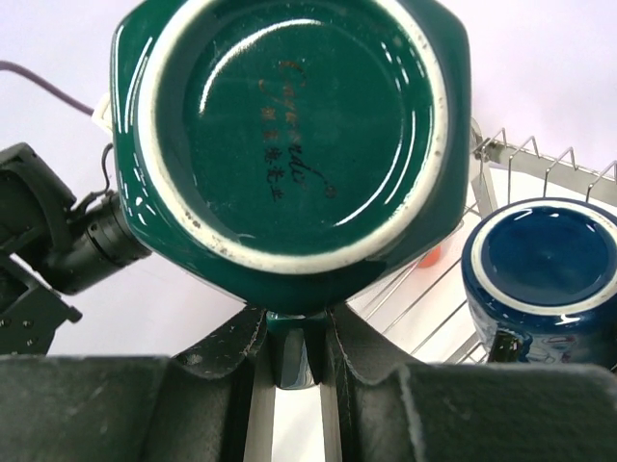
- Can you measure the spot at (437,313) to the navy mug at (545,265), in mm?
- 481 mm
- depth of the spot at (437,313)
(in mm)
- 645 mm
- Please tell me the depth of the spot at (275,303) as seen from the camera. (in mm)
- 88 mm
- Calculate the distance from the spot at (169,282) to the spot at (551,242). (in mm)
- 631 mm
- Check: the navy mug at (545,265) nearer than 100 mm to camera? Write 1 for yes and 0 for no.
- 0
